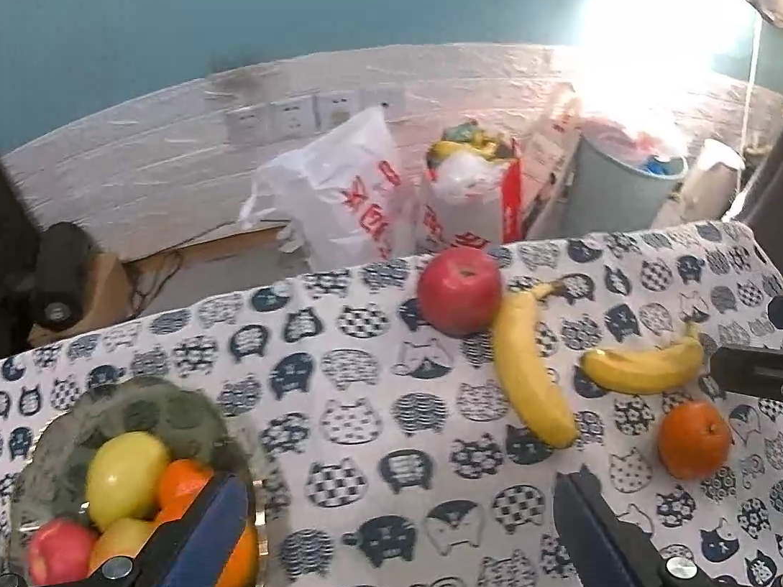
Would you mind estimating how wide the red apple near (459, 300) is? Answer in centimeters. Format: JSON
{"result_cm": 6.7}
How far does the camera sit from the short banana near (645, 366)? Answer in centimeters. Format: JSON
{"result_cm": 32.9}
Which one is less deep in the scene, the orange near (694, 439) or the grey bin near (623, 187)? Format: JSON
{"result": "orange"}
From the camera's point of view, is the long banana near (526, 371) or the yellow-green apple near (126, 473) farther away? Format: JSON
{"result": "long banana"}
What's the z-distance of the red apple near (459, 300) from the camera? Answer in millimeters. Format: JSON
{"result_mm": 325}
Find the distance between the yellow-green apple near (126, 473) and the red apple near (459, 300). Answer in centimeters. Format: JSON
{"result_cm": 27.3}
